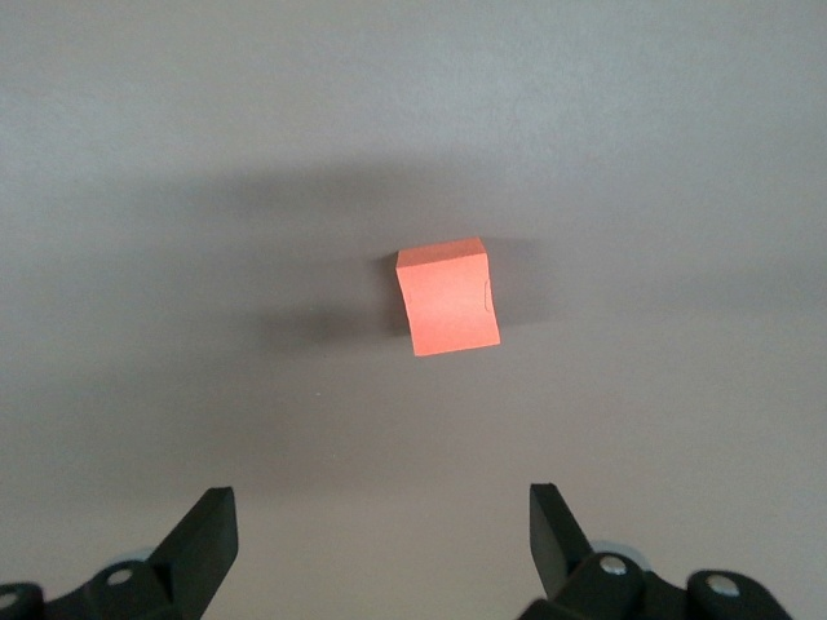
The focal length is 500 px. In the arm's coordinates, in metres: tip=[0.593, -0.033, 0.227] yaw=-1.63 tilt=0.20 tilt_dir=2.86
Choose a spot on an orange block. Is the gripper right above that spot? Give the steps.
Orange block: at (443, 277)
Where the gripper would land: (409, 320)
Gap right in the image ≈ 0.023 m
Gap up in the image ≈ 0.029 m
Image right, in the arm's axes = (cos(yaw), sin(yaw)) = (cos(-1.63), sin(-1.63)) = (-0.059, -0.998)
Image up, in the arm's axes = (-sin(yaw), cos(yaw)) = (0.998, -0.059)
Move = gap right × image right + gap up × image up = 0.023 × (-0.059, -0.998) + 0.029 × (0.998, -0.059) = (0.028, -0.025) m
New position = tip + move = (0.593, -0.033) + (0.028, -0.025) = (0.621, -0.058) m
Distance to move = √(0.028² + (-0.025)²) = 0.038 m
Lined up (within 0.02 m)? 0.038 ≥ 0.02, so no
